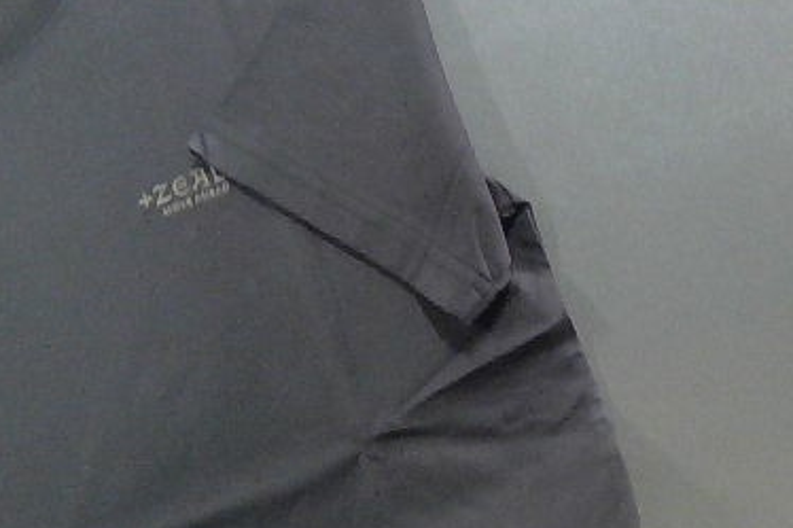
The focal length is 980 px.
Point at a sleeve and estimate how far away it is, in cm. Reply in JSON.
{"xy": [340, 128], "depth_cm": 47.2}
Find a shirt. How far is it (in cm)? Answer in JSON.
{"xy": [244, 520], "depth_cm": 44.1}
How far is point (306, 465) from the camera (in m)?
0.441
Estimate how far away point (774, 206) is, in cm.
43.9
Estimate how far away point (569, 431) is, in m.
0.432
